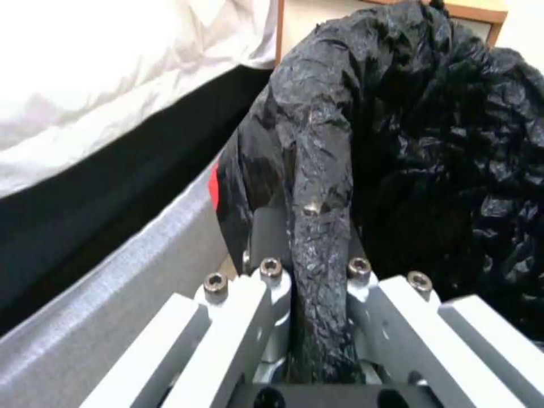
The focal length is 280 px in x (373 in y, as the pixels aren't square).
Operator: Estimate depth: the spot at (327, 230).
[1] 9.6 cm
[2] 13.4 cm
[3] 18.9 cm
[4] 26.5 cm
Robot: 1
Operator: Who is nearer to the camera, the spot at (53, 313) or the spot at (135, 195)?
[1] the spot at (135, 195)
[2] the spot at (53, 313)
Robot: 2
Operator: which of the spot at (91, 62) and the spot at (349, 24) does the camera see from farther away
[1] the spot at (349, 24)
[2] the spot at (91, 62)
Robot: 2
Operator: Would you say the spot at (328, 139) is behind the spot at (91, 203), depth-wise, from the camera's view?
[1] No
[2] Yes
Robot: 1
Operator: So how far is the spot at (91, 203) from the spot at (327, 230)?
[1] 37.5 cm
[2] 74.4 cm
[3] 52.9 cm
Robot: 1
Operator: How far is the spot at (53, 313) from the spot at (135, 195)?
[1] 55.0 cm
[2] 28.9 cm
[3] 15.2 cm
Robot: 3
